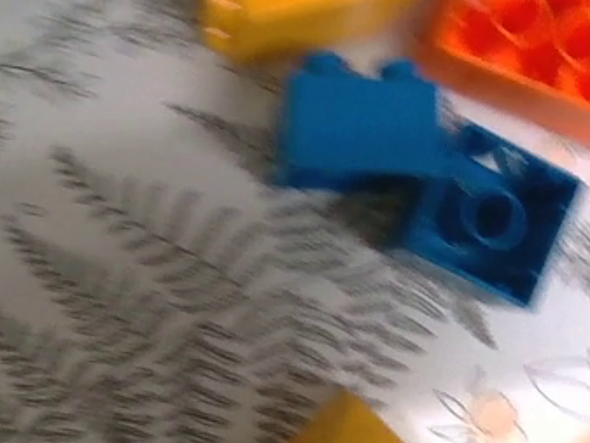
Given a maximum jaw aperture of 2 cm, is the blue lego at (x=485, y=221) too wide to be grasped between the jaws? Return a boolean.
=> True
left or right: which way should the blue lego at (x=485, y=221) move to be centred horizontally in the shot?
=> Left.
